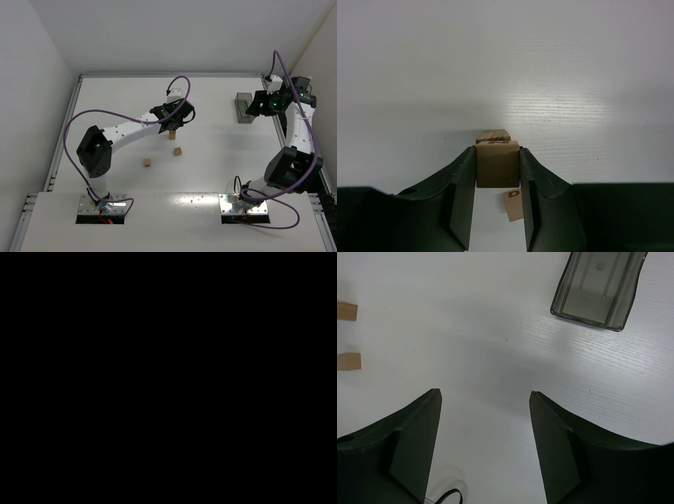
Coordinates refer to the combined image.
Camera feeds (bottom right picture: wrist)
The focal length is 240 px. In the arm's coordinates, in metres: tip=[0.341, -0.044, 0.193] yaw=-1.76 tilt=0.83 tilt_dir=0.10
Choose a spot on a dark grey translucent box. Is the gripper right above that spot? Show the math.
Dark grey translucent box: at (604, 269)
Going straight down, the gripper lands at: (527, 367)
Gap right in the image: about 0.100 m
Gap up in the image: about 0.130 m
Image right, in the arm's axes = (cos(yaw), sin(yaw)) = (cos(-1.76), sin(-1.76)) = (-0.188, -0.982)
Image up, in the arm's axes = (-sin(yaw), cos(yaw)) = (0.982, -0.188)
Move = gap right * image right + gap up * image up = 0.100 * (-0.188, -0.982) + 0.130 * (0.982, -0.188) = (0.109, -0.123) m
Target = tip + move = (0.341, -0.044) + (0.109, -0.123) = (0.450, -0.167) m
Distance to move = sqrt(0.109^2 + (-0.123)^2) = 0.164 m
Lined up (within 0.02 m)? 0.164 >= 0.02, so no
